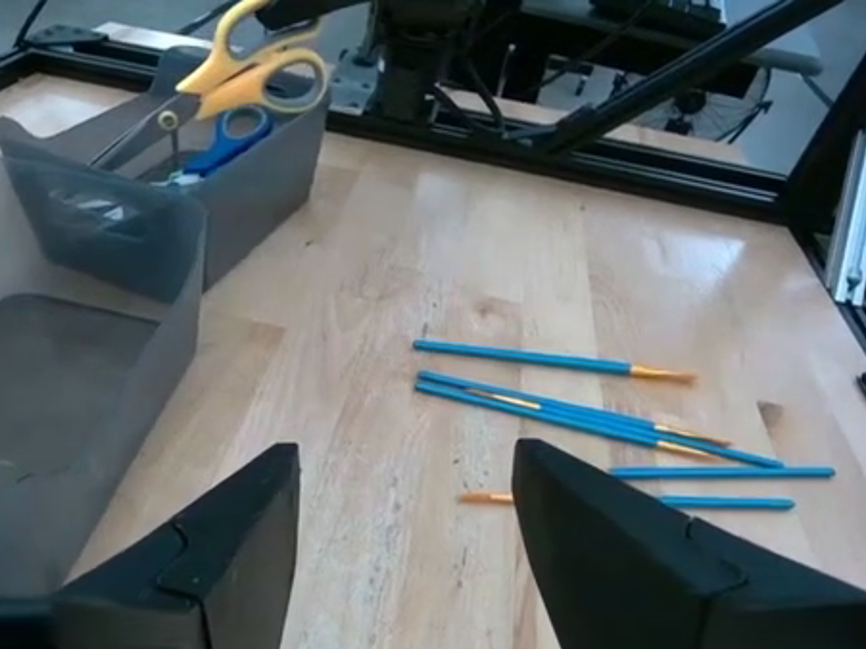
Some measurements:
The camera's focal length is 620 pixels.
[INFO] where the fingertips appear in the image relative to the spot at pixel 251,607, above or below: Above.
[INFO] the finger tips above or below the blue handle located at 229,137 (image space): Below.
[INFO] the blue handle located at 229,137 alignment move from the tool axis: Left by 9.1 cm, up by 4.8 cm.
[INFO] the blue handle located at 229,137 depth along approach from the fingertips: 35.3 cm.
